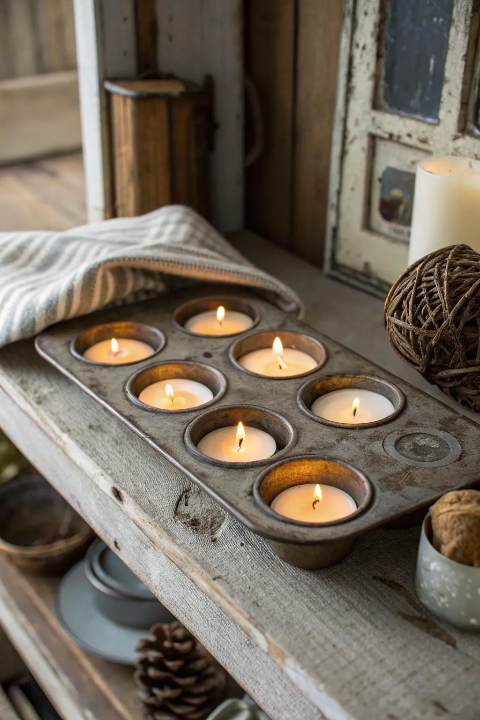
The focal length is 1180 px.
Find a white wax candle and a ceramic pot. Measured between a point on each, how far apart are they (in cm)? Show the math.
White wax candle: at (314, 503), depth ≈ 62.5 cm
Ceramic pot: at (124, 600), depth ≈ 90.2 cm
Gap across the image ≈ 16.7 cm
Depth gap = 90.2 - 62.5 = 27.7 cm
Straight-line distance = √(gap across the image² + depth gap²) = √(16.7² + 27.7²) = 32.3 cm
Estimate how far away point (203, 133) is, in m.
0.950
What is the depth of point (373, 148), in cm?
87.1
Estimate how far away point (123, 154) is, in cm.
92.8
